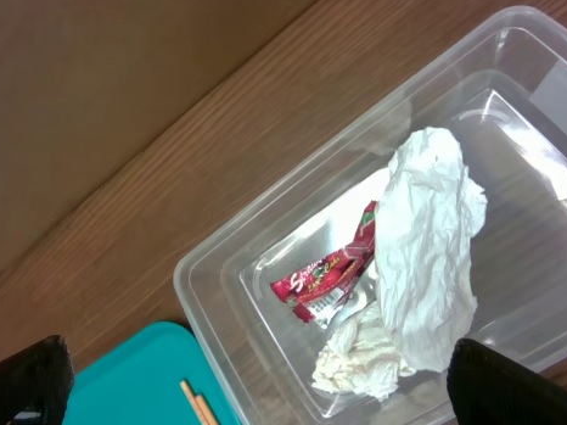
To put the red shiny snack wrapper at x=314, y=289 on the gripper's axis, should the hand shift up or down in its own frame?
down
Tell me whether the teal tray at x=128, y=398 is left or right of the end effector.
left
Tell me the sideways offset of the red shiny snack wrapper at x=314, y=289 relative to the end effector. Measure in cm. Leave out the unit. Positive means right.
4.6
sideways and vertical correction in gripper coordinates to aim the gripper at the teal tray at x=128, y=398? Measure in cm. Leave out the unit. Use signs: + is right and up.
-14.7, -30.0
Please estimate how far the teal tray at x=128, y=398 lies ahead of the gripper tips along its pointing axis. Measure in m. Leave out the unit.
0.241
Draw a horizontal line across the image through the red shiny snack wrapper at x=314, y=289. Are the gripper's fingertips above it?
no
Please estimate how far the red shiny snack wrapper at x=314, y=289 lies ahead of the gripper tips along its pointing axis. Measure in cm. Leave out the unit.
20.4
